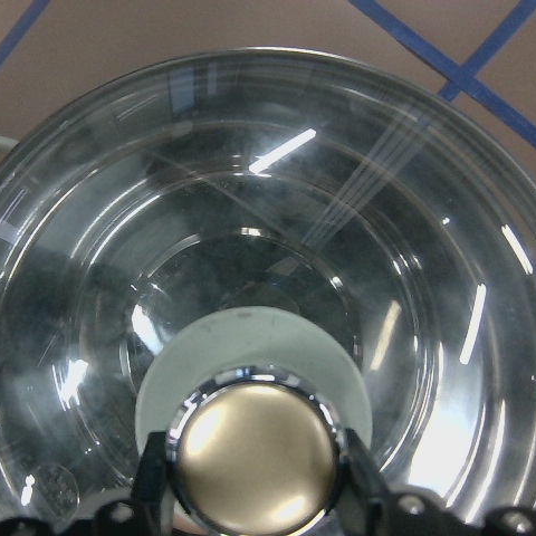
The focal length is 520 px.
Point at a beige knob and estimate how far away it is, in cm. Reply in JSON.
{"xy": [257, 457], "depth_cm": 13.8}
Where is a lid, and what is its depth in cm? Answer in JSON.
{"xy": [184, 235], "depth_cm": 27.7}
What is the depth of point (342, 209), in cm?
25.4
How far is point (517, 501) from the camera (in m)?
0.20
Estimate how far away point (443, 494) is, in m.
0.23
